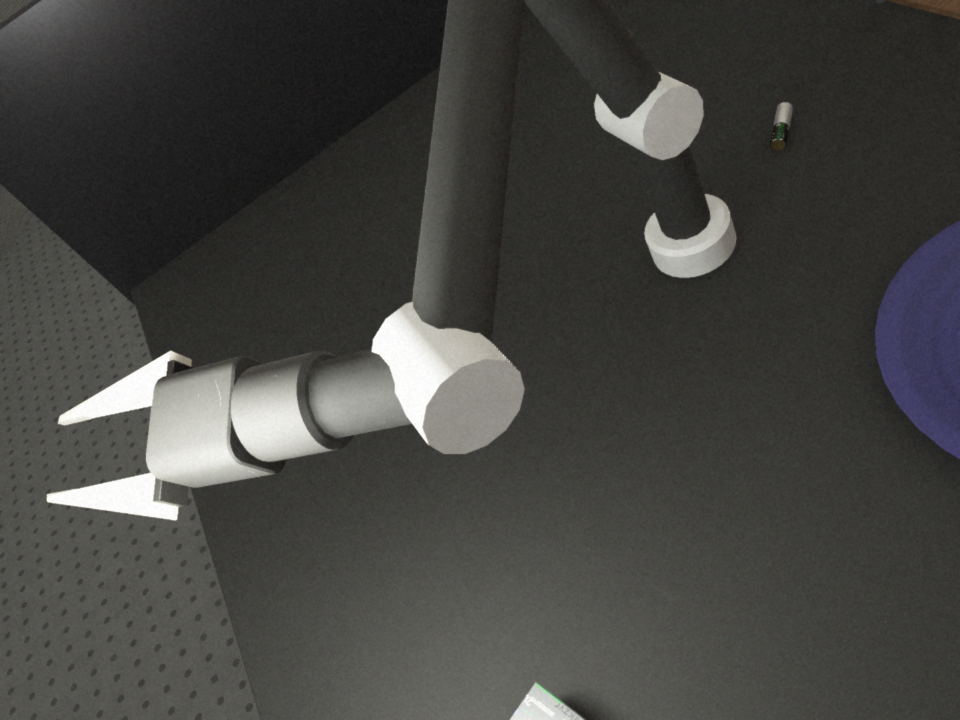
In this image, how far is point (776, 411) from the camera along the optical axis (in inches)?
24.88

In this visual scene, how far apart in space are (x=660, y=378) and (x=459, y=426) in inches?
12.57

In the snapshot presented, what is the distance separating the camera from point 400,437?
0.77m

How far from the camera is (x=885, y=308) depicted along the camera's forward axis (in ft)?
2.04

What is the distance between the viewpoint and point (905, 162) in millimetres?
719

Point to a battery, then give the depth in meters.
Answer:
(781, 126), 0.784 meters

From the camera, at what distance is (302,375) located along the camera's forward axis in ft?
1.46

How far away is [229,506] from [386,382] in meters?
0.45

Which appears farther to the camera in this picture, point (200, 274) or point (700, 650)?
point (200, 274)

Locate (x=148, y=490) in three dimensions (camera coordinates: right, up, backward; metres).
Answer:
(-0.192, -0.075, -0.498)

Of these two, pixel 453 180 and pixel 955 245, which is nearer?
pixel 453 180

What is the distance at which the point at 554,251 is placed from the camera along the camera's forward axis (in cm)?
83.1

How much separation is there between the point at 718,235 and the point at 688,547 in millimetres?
265

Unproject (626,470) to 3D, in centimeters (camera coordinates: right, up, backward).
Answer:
(11.1, -8.4, -65.5)

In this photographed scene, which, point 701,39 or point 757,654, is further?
point 701,39

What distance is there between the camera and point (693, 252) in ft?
2.34

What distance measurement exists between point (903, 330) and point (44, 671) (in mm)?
2049

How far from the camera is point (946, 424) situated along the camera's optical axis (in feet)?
1.83
